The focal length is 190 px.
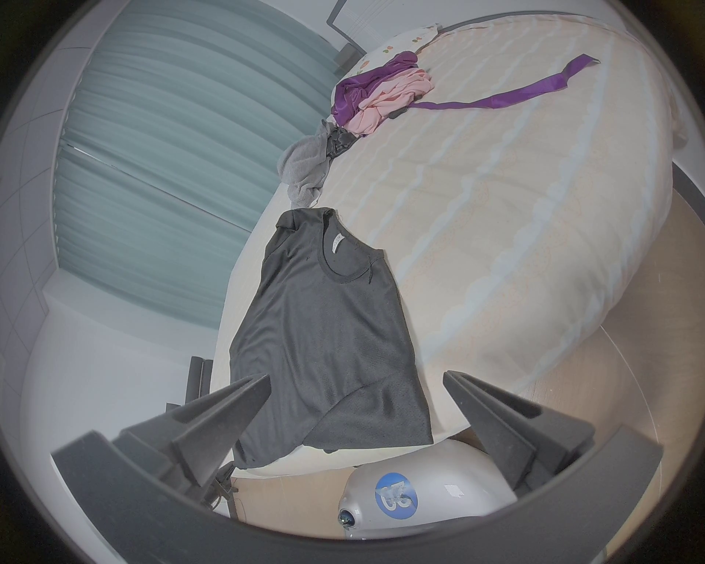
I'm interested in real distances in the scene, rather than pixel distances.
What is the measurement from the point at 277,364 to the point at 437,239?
321mm

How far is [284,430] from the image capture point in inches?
9.18

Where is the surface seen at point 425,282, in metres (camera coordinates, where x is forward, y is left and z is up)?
(0.167, -0.067, -0.001)

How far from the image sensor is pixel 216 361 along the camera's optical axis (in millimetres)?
864

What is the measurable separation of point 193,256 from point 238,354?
170.5 cm

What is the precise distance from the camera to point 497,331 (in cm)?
11.0

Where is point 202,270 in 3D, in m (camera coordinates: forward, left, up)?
(1.707, 1.598, 0.122)

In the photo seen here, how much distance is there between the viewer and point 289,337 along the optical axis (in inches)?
12.10

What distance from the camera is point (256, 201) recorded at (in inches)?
58.39

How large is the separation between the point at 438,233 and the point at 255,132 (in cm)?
166.1

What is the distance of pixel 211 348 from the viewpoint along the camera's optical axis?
2090 mm

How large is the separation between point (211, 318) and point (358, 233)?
9.081 ft

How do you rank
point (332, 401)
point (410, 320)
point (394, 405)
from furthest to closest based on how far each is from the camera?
point (332, 401) > point (410, 320) > point (394, 405)

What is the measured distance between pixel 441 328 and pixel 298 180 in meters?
0.472

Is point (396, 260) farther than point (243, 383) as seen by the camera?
Yes

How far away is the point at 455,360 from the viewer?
0.125 metres

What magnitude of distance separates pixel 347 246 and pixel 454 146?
19.9 cm

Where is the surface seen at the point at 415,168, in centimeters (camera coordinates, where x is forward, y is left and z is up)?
(22.8, -8.7, 15.4)

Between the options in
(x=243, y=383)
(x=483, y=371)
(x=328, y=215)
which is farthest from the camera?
(x=328, y=215)

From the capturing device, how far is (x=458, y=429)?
11.1cm

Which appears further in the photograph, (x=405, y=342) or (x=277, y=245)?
(x=277, y=245)

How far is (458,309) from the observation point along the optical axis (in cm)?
13.6
